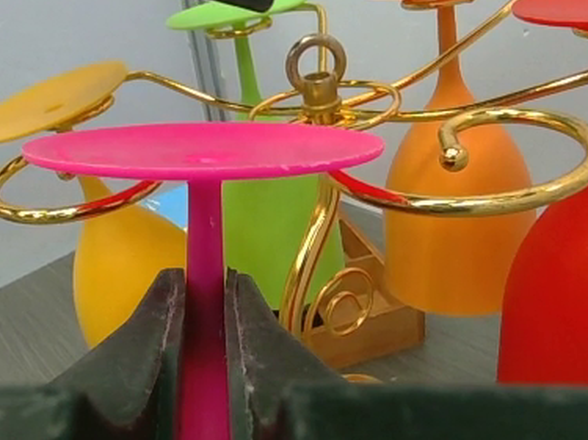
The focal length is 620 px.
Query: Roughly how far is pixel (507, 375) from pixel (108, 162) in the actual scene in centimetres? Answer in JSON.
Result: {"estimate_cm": 21.5}
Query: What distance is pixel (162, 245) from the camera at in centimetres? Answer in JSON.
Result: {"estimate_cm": 29.3}
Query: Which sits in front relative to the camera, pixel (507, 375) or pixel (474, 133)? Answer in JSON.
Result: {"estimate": "pixel (507, 375)"}
